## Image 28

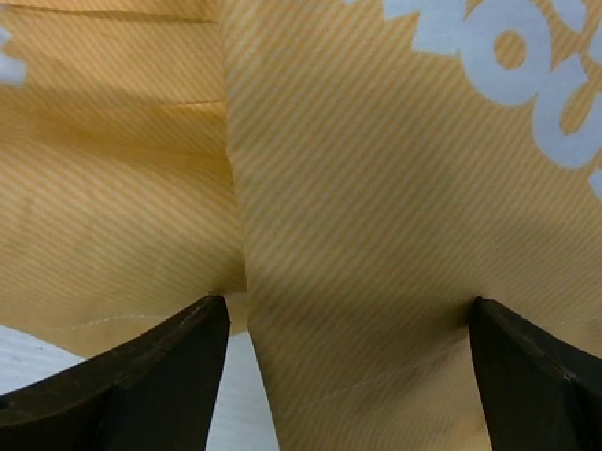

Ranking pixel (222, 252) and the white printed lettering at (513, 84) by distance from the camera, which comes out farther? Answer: pixel (222, 252)
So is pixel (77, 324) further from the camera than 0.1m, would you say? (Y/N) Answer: Y
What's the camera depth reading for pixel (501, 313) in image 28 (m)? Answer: 0.124
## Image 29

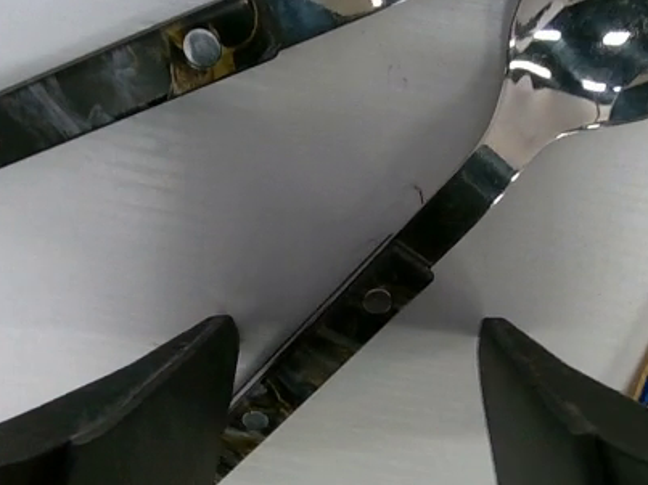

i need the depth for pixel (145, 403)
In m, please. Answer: 0.096
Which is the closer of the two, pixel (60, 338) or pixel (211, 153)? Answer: pixel (211, 153)
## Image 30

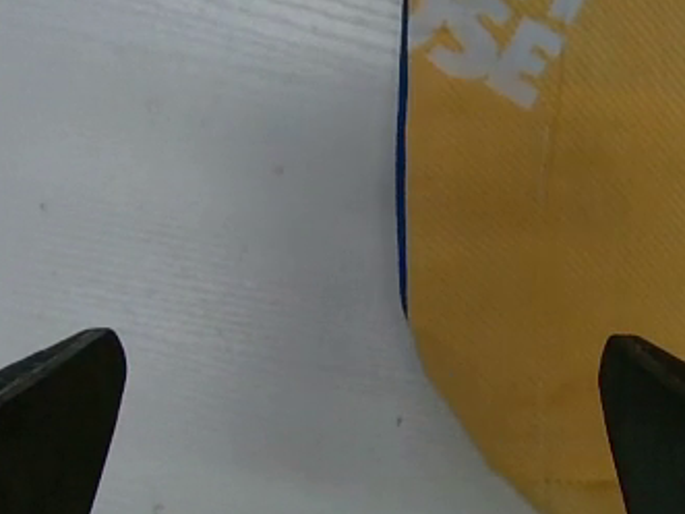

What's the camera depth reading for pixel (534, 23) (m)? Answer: 0.240
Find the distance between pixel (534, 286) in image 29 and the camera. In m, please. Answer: 0.141
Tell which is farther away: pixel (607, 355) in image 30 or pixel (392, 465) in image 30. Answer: pixel (392, 465) in image 30
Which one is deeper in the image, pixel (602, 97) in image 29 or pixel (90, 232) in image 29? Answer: pixel (90, 232) in image 29
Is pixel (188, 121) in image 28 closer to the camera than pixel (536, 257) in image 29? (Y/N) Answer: N
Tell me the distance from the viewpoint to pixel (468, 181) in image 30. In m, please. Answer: 0.250
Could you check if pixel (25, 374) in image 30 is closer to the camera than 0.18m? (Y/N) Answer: Y
